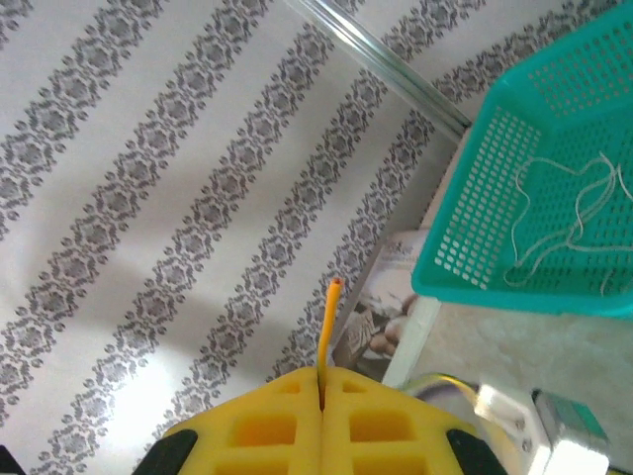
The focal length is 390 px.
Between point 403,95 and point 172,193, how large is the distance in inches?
19.14

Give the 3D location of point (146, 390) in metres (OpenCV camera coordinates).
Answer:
(-0.278, 0.243, 0.632)

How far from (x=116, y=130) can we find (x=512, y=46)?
0.64 m

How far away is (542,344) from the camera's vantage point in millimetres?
404

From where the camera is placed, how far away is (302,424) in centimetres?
6.6

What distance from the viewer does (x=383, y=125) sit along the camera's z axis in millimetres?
777

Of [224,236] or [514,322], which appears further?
[224,236]

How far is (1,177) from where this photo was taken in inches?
21.89

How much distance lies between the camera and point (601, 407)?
330 mm

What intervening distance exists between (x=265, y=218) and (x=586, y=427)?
0.57 metres

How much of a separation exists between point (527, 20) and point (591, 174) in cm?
26.1

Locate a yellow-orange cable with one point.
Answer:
(327,327)

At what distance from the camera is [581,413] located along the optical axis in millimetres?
204

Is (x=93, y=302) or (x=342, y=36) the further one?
(x=342, y=36)

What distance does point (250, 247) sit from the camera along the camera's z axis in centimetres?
68.9

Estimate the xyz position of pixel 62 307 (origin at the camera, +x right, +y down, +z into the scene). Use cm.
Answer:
(-38.7, 10.0, 58.8)

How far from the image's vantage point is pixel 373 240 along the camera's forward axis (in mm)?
774

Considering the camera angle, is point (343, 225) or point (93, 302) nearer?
point (93, 302)
